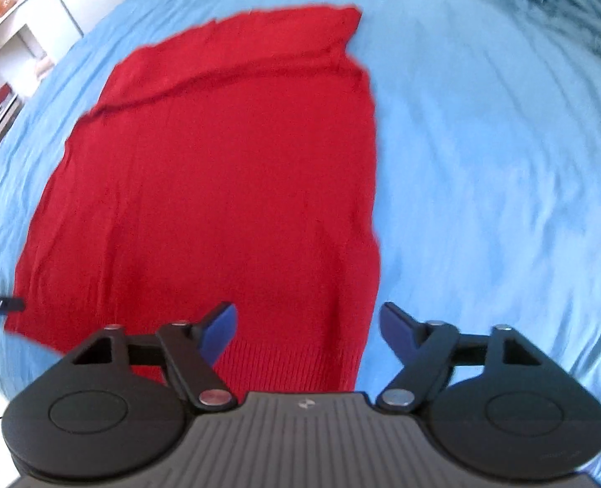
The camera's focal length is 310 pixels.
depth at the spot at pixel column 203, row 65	36.7 cm
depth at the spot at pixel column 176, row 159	30.4 cm
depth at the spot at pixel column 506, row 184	23.1 cm
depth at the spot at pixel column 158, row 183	29.7 cm
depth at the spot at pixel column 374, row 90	31.3 cm
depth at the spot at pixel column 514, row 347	7.2 cm
